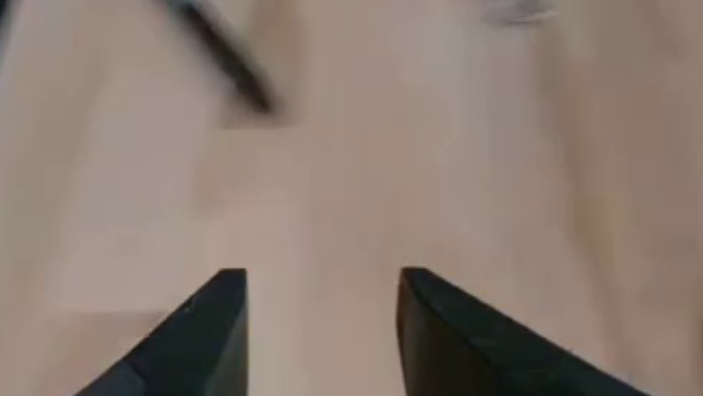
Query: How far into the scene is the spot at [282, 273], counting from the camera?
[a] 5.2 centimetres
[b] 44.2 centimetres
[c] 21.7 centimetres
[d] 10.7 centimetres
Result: [c] 21.7 centimetres
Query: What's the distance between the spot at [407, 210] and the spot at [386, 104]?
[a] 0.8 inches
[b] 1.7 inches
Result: [b] 1.7 inches
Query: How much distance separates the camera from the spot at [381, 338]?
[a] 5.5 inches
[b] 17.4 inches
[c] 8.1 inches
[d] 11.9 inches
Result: [c] 8.1 inches
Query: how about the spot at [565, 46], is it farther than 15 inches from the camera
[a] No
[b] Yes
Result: [a] No
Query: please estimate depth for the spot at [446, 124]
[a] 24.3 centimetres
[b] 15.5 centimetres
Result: [a] 24.3 centimetres
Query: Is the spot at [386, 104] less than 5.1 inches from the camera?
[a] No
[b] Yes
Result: [a] No
